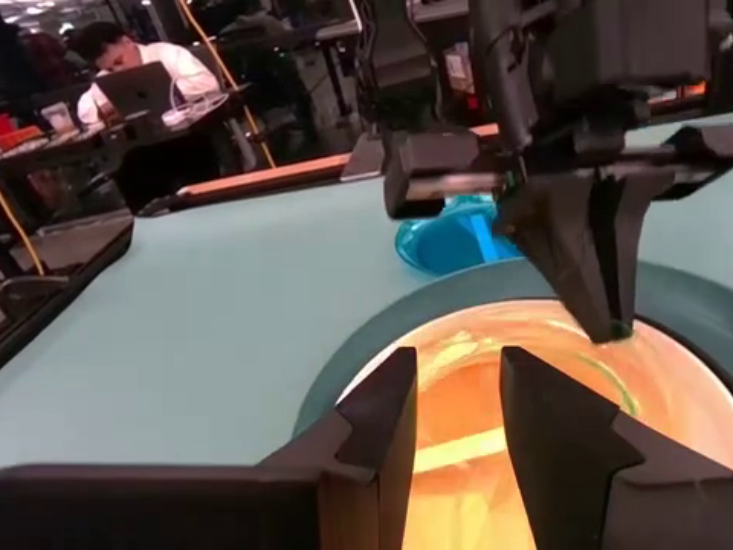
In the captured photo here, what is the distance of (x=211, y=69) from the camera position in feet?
8.047

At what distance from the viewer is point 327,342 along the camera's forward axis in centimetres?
38.5

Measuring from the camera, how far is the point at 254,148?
243.0 cm

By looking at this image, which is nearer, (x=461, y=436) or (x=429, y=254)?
(x=461, y=436)

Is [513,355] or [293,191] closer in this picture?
[513,355]

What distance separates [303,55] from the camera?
3.173 m

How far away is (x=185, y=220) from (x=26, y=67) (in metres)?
3.056

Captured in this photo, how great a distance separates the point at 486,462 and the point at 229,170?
7.250 ft

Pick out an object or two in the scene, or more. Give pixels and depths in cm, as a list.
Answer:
- desk (113, 135): 193.5 cm
- translucent orange plate (452, 420): 24.3 cm

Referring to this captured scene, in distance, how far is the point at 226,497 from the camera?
0.118 ft

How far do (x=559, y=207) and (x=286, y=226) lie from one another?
41.2 centimetres

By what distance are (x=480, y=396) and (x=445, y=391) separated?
1.8 cm

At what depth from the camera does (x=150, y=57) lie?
224.4cm

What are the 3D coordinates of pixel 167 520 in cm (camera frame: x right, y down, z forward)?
(-1.4, 1.8, 3.7)

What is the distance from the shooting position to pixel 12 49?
2.937m

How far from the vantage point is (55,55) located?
296.6 centimetres

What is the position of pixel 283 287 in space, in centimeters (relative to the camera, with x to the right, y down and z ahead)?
(-7.7, 1.2, 47.1)

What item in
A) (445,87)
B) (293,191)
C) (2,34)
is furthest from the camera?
(2,34)
